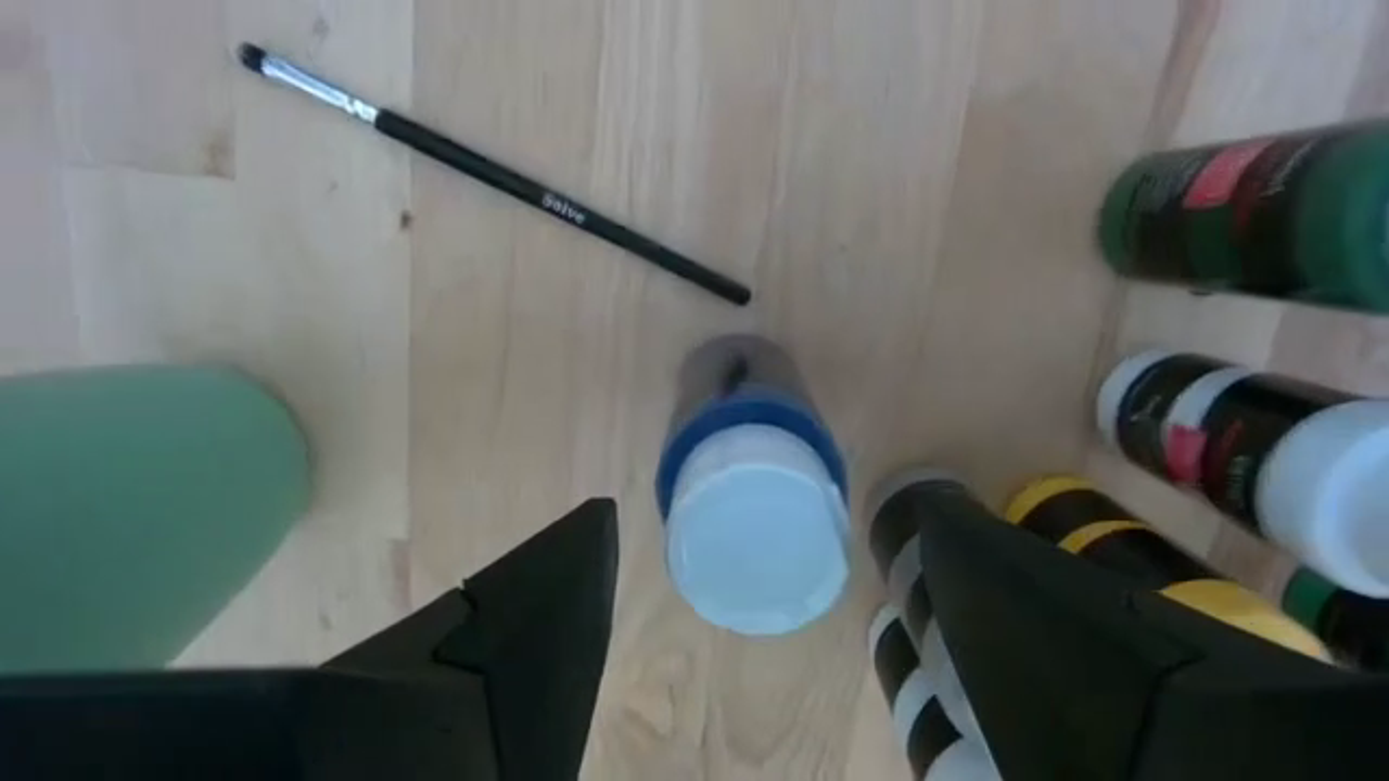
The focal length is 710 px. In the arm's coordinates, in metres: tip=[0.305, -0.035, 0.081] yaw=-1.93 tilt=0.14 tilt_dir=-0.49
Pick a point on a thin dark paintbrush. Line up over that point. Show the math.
Thin dark paintbrush: pixel (413, 133)
Spot straight below the gripper: (765, 520)
Error right in the image ≈ -0.080 m
Error up in the image ≈ 0.070 m
Image right, in the arm's axes = (cos(yaw), sin(yaw)) = (cos(-1.93), sin(-1.93)) = (-0.352, -0.936)
Image up, in the arm's axes = (-sin(yaw), cos(yaw)) = (0.936, -0.352)
Move = error right * image right + error up * image up = -0.080 * (-0.352, -0.936) + 0.070 * (0.936, -0.352) = (0.094, 0.050) m
New position = tip + move = (0.305, -0.035) + (0.094, 0.050) = (0.399, 0.015) m
Distance to move = sqrt(0.094^2 + 0.050^2) = 0.106 m
Lined up to begin with (within 0.02 m)? 0.106 >= 0.02, so no
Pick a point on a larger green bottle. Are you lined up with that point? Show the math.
Larger green bottle: pixel (1251, 215)
Spot straight below the gripper: (765, 520)
Error right in the image ≈ 0.092 m
Error up in the image ≈ 0.047 m
Image right, in the arm's axes = (cos(yaw), sin(yaw)) = (cos(-1.93), sin(-1.93)) = (-0.352, -0.936)
Image up, in the arm's axes = (-sin(yaw), cos(yaw)) = (0.936, -0.352)
Move = error right * image right + error up * image up = 0.092 * (-0.352, -0.936) + 0.047 * (0.936, -0.352) = (0.012, -0.103) m
New position = tip + move = (0.305, -0.035) + (0.012, -0.103) = (0.317, -0.138) m
Distance to move = sqrt(0.012^2 + (-0.103)^2) = 0.104 m
Lined up (within 0.02 m)? 0.104 >= 0.02, so no
